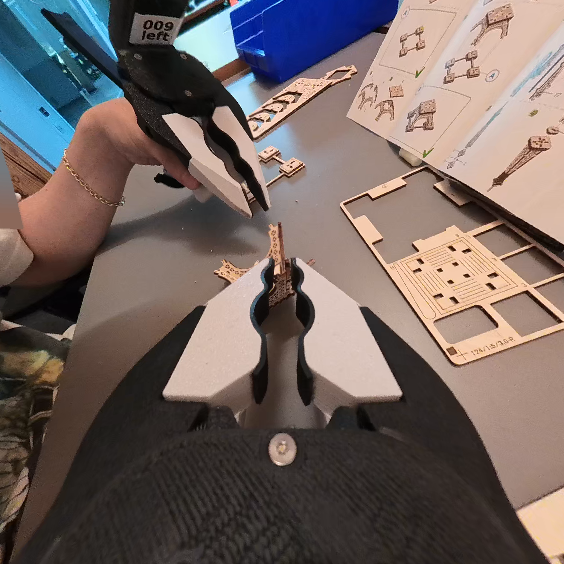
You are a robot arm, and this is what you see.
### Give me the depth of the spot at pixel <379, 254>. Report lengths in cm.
It's 19.5 centimeters away.

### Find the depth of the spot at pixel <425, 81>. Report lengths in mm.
Close to 239 millimeters.

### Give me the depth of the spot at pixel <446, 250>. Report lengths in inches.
Estimated at 6.9 inches.

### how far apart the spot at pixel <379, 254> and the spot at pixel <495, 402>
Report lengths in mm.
Roughly 115 millimeters in a straight line.

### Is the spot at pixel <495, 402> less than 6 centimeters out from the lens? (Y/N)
N.

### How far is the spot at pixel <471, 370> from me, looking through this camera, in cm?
Its depth is about 13.5 centimeters.

